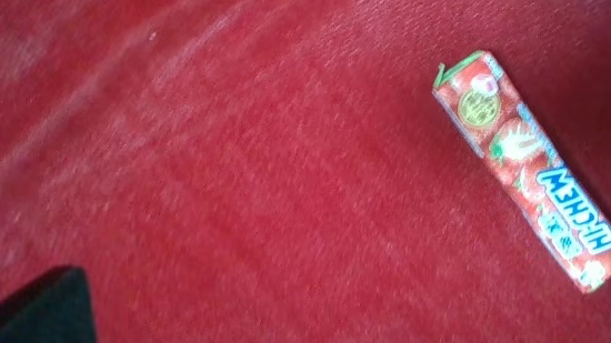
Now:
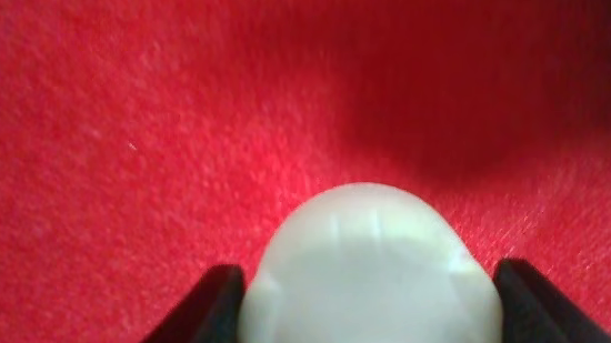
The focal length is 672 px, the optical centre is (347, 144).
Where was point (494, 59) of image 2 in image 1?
out of view
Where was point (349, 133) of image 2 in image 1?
out of view
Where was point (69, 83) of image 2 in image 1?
out of view
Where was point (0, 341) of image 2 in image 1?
out of view
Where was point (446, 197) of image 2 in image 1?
out of view
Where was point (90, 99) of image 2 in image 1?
out of view
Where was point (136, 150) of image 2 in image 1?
out of view
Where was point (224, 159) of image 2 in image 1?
out of view
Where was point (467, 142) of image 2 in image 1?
out of view
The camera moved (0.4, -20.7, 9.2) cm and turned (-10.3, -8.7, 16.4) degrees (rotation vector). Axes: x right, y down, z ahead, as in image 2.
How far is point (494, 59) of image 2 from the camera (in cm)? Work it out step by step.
Same point in image 1: out of view, so can't triangulate
Depth: about 16.5 cm
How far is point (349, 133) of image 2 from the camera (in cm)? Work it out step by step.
Same point in image 1: out of view, so can't triangulate
Depth: about 17.2 cm
